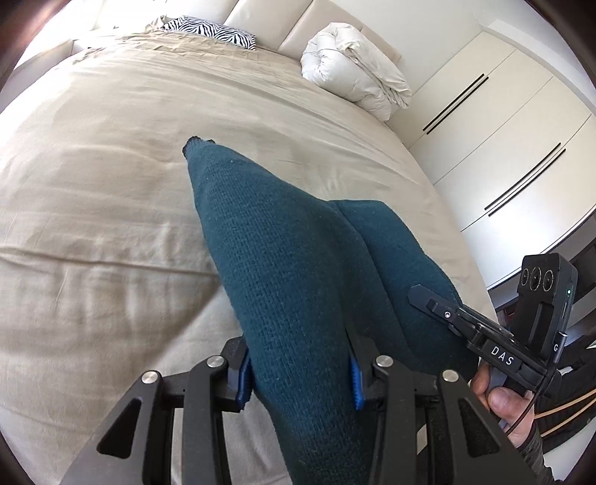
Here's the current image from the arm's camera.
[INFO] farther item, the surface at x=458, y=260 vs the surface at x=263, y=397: the surface at x=458, y=260
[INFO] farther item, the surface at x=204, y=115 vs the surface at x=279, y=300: the surface at x=204, y=115
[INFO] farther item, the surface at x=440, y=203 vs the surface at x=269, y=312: the surface at x=440, y=203
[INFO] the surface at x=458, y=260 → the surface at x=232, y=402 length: 83.9 cm
